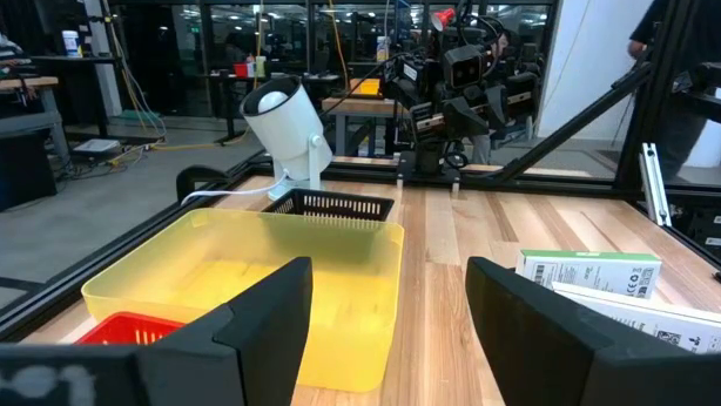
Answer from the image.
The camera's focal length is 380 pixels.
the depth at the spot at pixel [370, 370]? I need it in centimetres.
About 27.9 cm.
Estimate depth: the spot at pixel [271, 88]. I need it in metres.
About 0.654 m.
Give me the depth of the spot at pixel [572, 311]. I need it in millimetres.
About 71 mm.
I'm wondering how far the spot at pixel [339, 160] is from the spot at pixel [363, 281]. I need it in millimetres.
About 520 mm.
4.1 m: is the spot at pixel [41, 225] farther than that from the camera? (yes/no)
No.
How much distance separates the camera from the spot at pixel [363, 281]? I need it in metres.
About 0.437 m.
